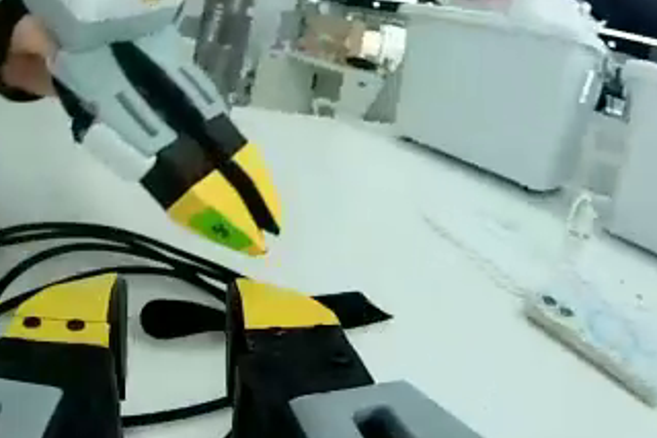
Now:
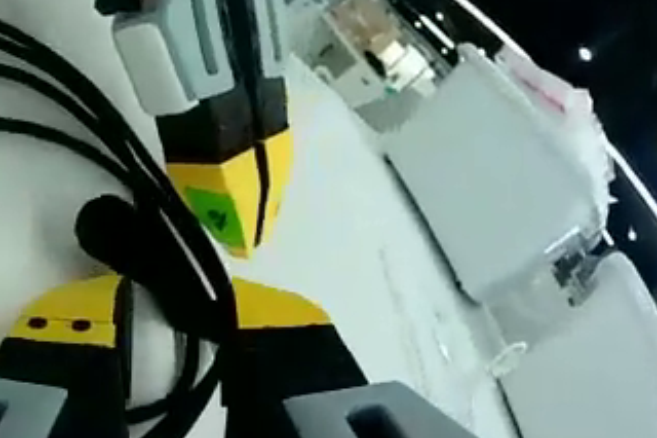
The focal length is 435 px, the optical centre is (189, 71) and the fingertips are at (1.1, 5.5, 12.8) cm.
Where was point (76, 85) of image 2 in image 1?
[106, 234]
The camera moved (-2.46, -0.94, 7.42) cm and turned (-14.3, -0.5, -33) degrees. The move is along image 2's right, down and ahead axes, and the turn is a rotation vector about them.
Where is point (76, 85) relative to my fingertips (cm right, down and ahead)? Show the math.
In image 1: (106, 234)
Lens distortion: too large to triangulate
Depth ≈ 16.8 cm
Right of the camera = (x - centre x) × depth / focal length = (76 - 189) × 16.8 / 435 = -4.4 cm
Down from the camera = (y - centre y) × depth / focal length = (85 - 71) × 16.8 / 435 = 0.5 cm
Offset = (right, down, depth) - fingertips = (-4.4, 0.5, 16.8) - (1.1, 5.5, 12.8) = (-5.5, -5.0, 4.0) cm
Between the fingers? no
